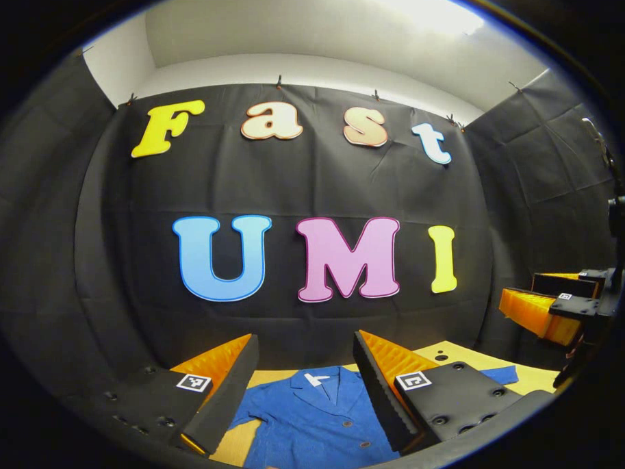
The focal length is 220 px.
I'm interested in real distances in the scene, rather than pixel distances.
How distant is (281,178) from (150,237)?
0.55 meters

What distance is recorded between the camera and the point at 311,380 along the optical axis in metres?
0.54

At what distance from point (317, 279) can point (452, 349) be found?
720 mm

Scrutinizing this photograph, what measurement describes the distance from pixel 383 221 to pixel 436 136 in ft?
1.99

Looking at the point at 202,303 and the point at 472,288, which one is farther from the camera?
the point at 472,288

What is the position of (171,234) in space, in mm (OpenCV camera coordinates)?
(-494, -4, 655)

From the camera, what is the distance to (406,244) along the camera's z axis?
77.9 centimetres

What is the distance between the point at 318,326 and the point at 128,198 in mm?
933

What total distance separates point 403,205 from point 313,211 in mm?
354

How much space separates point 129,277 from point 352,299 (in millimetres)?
863

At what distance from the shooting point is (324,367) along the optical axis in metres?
0.71

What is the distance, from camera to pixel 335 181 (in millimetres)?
753

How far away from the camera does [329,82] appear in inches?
31.59

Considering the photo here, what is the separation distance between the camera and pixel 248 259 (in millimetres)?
685

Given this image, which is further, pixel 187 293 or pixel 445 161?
pixel 445 161

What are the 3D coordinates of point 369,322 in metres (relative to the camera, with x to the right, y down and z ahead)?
(0.218, 0.373, 0.741)

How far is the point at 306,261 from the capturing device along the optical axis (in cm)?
71.8

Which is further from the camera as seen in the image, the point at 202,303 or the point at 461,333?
the point at 461,333

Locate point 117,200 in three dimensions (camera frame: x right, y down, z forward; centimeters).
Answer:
(-79.3, -17.1, 61.9)

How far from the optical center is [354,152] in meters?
0.77

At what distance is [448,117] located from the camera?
0.87 m
